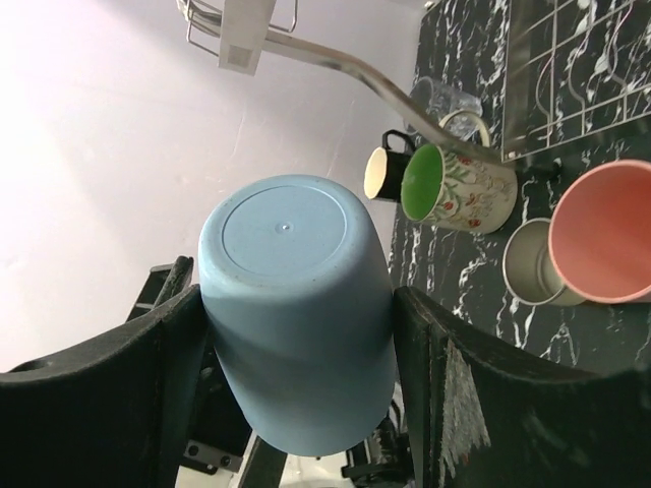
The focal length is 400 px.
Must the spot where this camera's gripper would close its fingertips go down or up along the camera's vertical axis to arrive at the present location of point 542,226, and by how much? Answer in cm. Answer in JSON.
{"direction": "up", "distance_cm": 3.7}

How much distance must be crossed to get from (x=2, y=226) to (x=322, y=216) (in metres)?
0.770

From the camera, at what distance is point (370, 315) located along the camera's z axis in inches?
4.74

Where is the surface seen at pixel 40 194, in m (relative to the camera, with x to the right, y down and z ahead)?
(-0.489, -0.091, 0.676)

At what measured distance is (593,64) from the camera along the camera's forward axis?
41.3 cm

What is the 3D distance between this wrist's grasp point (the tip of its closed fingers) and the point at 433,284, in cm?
53.1

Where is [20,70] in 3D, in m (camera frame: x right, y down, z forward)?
(-0.500, -0.290, 0.648)

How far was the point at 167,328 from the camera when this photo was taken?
0.099 metres

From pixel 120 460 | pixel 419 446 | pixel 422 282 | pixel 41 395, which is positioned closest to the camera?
pixel 41 395

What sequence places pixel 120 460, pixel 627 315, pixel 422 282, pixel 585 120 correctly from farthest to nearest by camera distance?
pixel 422 282 > pixel 585 120 > pixel 627 315 > pixel 120 460

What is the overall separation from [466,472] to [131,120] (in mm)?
774

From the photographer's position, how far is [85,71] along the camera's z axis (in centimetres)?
67.4

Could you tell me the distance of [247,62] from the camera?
314mm

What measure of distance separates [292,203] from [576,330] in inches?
15.17

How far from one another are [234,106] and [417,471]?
741mm

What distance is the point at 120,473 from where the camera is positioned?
77mm

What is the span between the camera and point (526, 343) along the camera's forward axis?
45.2 centimetres

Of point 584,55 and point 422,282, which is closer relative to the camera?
point 584,55

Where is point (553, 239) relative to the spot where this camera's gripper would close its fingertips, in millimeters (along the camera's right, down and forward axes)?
(170, -23, 133)

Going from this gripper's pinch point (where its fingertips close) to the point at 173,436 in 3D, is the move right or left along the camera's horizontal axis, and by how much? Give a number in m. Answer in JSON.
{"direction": "left", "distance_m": 0.031}

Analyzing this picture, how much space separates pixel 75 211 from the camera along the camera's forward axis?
0.694 m

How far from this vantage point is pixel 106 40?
67.6cm

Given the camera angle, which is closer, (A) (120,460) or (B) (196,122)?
(A) (120,460)

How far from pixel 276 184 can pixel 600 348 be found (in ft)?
1.241

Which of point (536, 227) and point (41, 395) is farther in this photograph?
point (536, 227)

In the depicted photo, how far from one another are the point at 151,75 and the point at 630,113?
0.703 meters

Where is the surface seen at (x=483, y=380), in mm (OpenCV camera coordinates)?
(26, 22, 67)
